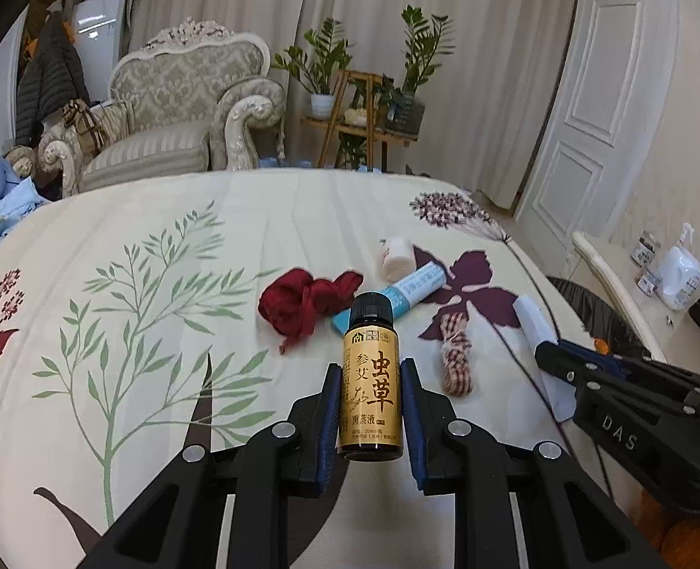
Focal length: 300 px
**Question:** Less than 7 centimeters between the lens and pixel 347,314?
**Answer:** nope

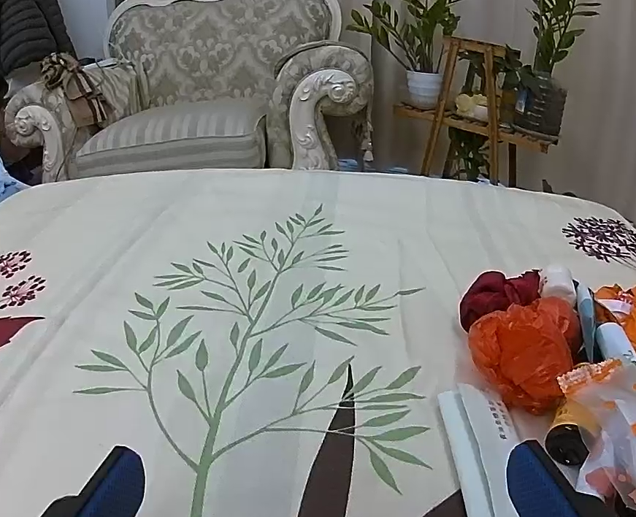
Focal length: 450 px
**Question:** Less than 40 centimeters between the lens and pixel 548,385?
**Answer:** yep

